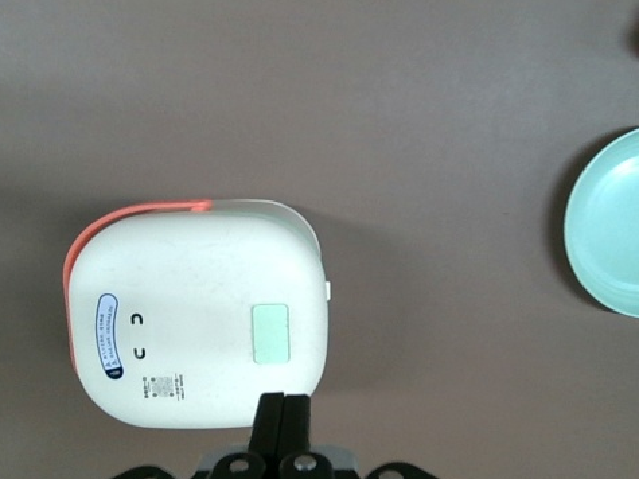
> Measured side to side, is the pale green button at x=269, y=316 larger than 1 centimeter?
Yes.
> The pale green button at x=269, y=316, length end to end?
4 centimeters.
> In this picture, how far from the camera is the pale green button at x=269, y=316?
37 centimeters.
